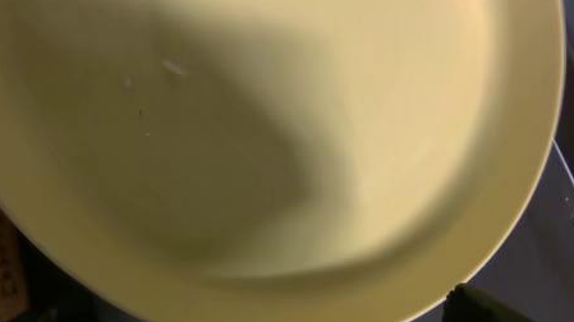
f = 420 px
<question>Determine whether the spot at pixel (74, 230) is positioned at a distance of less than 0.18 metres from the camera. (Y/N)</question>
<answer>Y</answer>
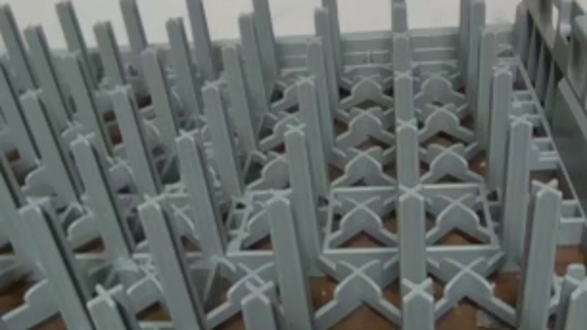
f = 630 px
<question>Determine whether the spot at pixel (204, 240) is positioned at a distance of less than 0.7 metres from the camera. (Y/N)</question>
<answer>Y</answer>
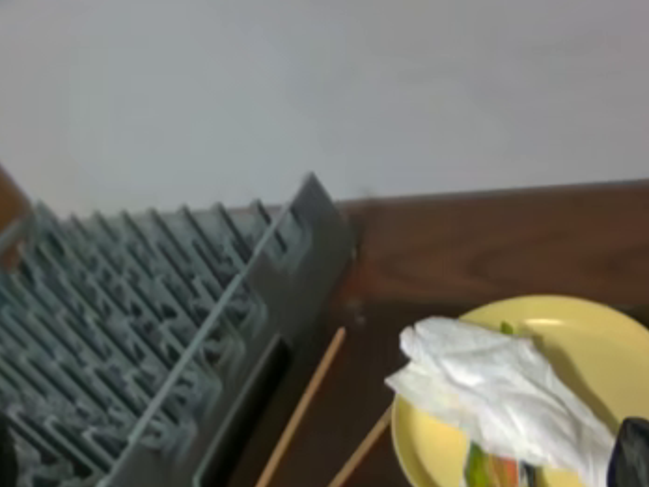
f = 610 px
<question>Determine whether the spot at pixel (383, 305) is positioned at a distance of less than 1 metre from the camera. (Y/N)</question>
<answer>Y</answer>
